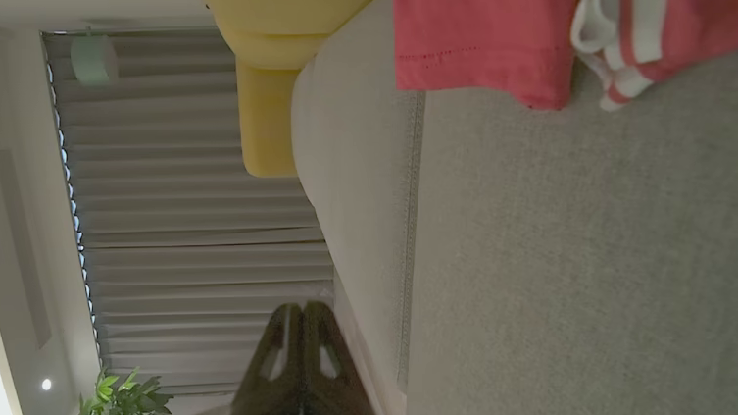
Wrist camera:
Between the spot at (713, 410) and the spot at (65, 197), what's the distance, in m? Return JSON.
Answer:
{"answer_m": 4.06}
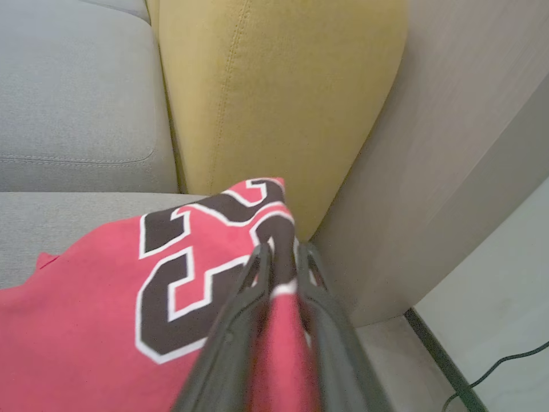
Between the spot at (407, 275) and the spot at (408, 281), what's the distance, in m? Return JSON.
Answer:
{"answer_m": 0.04}
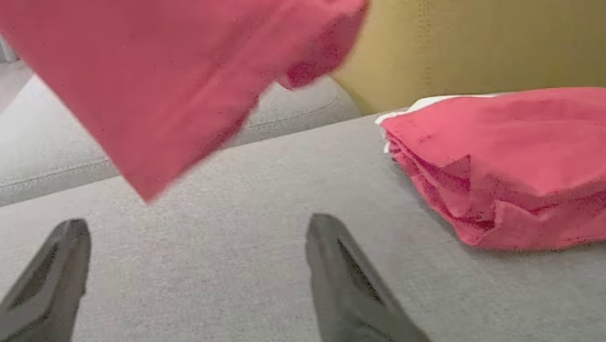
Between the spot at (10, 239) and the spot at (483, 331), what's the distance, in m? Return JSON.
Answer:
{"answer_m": 0.31}
